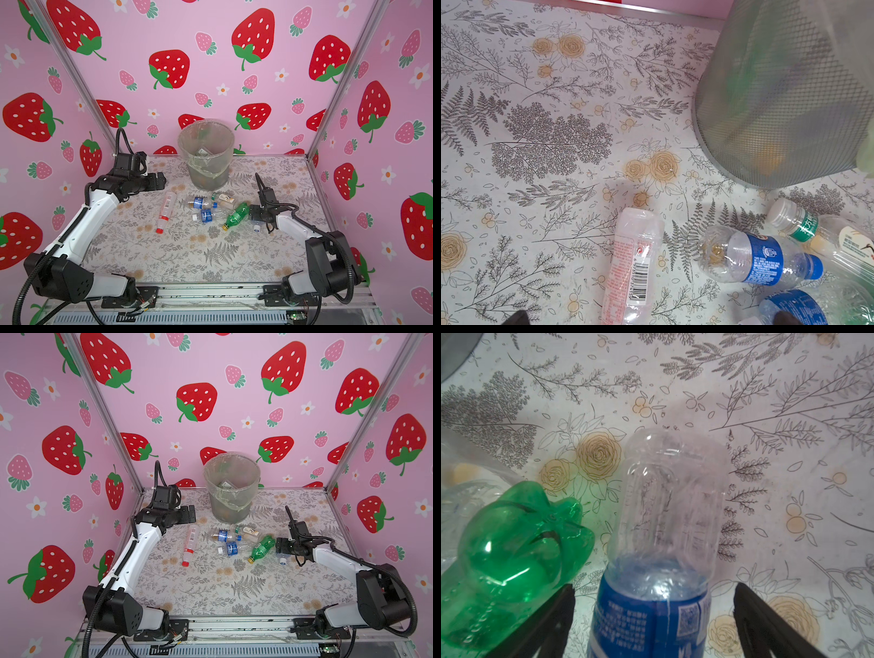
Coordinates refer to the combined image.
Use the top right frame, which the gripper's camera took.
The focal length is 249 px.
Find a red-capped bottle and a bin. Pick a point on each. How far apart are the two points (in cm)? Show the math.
Red-capped bottle: at (630, 279), depth ≈ 26.1 cm
Bin: at (782, 82), depth ≈ 20.0 cm
Gap in the image plane ≈ 21.3 cm
Depth gap = 26.1 - 20.0 = 6.1 cm
Total distance = √(gap in the image plane² + depth gap²) = √(21.3² + 6.1²) = 22.2 cm
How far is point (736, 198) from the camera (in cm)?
36.5
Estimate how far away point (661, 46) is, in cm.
40.5
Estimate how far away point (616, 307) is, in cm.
25.9
